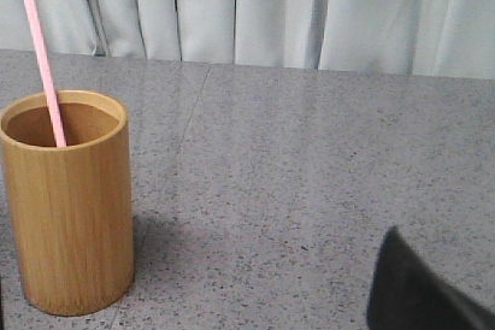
fingers to the cup located at (x=69, y=193) how far
Report lengths in centimetres. Return JSON. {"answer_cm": 24.1}
